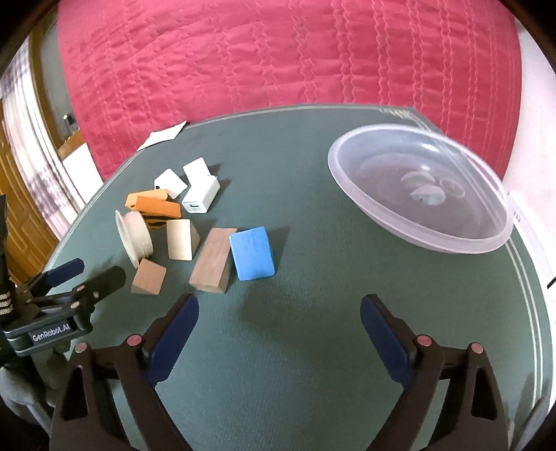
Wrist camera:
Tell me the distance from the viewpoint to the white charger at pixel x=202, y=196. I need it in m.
0.220
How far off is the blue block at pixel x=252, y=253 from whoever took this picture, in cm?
16.2
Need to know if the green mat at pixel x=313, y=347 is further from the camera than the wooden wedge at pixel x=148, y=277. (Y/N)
N
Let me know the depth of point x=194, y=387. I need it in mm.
111
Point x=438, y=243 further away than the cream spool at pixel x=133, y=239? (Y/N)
N
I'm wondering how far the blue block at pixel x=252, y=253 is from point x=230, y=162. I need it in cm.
19.5
